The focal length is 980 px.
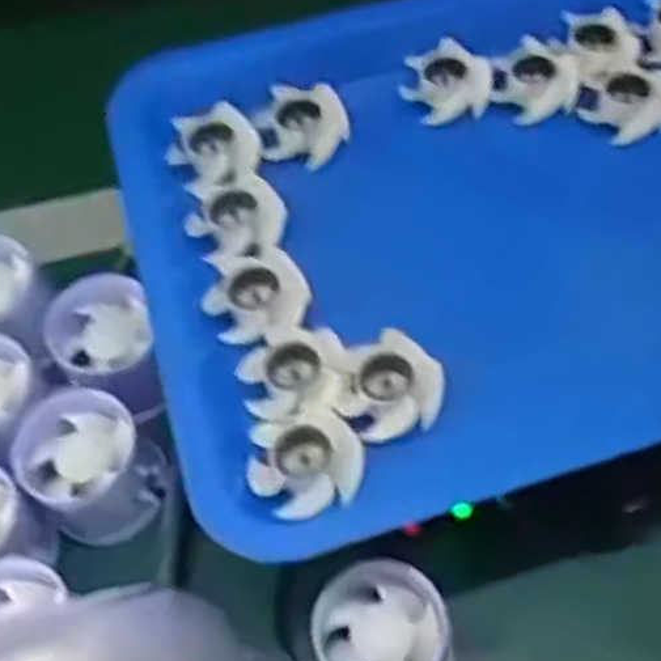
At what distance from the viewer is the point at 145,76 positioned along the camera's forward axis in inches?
18.48

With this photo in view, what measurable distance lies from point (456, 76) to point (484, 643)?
0.266 meters

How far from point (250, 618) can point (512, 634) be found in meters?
0.112

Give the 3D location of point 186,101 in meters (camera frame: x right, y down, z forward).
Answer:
(-0.069, -0.110, 0.476)

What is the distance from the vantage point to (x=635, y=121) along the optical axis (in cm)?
46.4

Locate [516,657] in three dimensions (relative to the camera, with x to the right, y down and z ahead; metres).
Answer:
(0.080, 0.140, 0.415)

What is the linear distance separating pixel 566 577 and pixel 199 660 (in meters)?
0.160

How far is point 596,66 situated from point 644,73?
2.5 cm

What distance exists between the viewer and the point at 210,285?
0.440 m

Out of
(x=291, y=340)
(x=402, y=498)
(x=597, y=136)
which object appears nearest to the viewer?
(x=402, y=498)

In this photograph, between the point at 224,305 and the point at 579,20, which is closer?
the point at 224,305

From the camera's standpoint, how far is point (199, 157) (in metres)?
0.470

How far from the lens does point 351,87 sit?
485 mm

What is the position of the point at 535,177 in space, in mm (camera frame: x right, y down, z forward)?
(101, -75, 472)

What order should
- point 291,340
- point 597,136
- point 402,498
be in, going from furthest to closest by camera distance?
point 597,136 → point 291,340 → point 402,498

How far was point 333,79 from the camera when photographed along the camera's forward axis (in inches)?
19.16

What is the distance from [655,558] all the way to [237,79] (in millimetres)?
297

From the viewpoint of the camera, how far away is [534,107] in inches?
18.78

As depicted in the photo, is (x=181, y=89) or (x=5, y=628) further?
(x=181, y=89)

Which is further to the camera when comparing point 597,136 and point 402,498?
point 597,136

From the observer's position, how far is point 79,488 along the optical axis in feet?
1.410

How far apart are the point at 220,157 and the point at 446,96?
11.5cm

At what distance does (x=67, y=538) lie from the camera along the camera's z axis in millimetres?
459
